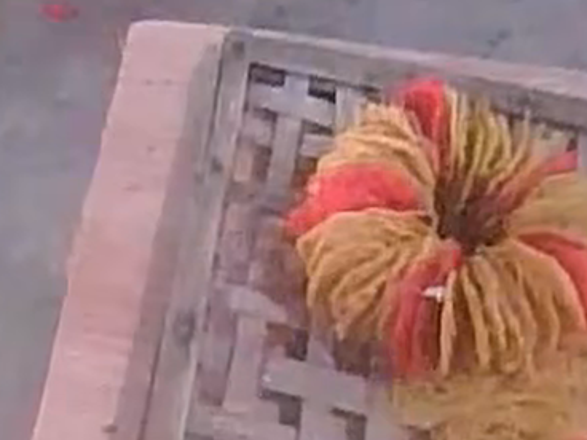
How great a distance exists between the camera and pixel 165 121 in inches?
32.40

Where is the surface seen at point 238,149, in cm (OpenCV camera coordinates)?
(-3.4, -4.4, 78.3)

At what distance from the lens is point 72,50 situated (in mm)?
1762

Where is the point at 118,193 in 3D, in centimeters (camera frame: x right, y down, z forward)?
(-10.7, -1.6, 77.6)

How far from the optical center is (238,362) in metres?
0.703

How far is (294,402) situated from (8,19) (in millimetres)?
1212

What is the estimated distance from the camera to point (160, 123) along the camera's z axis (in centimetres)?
82.3

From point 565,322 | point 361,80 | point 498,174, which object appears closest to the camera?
point 565,322

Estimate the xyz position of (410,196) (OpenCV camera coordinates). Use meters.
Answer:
(0.064, -0.013, 0.701)

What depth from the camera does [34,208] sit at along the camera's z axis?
1.613 metres

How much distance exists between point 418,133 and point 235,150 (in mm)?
120

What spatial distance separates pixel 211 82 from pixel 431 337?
23.9 cm

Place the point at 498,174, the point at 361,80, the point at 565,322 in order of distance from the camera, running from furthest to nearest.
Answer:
the point at 361,80, the point at 498,174, the point at 565,322

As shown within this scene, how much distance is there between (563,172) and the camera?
716mm

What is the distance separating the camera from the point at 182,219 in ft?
2.424

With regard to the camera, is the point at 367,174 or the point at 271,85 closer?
the point at 367,174

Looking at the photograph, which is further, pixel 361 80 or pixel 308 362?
pixel 361 80

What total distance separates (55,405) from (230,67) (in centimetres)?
24.7

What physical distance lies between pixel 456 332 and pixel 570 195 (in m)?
0.102

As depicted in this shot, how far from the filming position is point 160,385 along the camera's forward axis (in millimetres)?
677

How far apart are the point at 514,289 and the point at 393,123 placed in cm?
12.4

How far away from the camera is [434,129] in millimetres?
741

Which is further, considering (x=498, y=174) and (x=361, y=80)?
(x=361, y=80)
